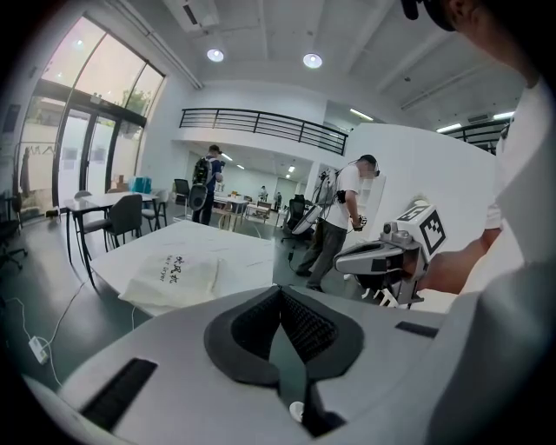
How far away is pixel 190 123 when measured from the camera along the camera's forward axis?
3.762 m

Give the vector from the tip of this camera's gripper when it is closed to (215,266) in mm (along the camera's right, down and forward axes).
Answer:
(-245, 112, 334)

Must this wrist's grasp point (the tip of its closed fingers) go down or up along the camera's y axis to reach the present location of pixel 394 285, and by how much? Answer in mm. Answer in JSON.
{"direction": "down", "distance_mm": 51}

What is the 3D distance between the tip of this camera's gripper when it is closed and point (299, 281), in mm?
1839

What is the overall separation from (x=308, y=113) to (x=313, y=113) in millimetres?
161

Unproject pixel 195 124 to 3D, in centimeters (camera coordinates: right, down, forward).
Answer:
(-317.2, -367.3, 377.9)

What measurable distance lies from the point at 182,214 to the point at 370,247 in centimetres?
437.1

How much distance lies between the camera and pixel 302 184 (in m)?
6.103

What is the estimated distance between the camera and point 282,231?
3911 millimetres

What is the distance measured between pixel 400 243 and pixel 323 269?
1548 millimetres

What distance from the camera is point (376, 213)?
6.877 ft

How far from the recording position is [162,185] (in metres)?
3.961

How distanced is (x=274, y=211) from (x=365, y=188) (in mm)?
4146

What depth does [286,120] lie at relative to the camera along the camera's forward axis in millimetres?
3810

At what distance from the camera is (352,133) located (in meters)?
3.478

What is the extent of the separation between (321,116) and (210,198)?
462.7cm

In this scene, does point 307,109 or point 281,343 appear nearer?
point 281,343

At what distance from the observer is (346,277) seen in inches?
78.25

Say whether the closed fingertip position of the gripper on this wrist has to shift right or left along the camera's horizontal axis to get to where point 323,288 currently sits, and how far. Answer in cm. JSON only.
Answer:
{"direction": "right", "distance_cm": 61.9}

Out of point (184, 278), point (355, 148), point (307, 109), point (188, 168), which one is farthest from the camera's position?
point (188, 168)

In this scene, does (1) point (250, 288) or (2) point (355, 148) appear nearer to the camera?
(1) point (250, 288)

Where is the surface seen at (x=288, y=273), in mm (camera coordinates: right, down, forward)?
(148, 778, 1892)

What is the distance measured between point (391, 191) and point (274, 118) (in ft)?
13.633

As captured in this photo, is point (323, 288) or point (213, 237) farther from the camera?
point (323, 288)

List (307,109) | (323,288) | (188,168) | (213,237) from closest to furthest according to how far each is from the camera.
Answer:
(213,237)
(323,288)
(307,109)
(188,168)

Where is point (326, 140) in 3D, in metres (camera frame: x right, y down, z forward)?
(1.631, -2.821, 3.973)

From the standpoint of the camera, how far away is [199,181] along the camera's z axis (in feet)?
6.641
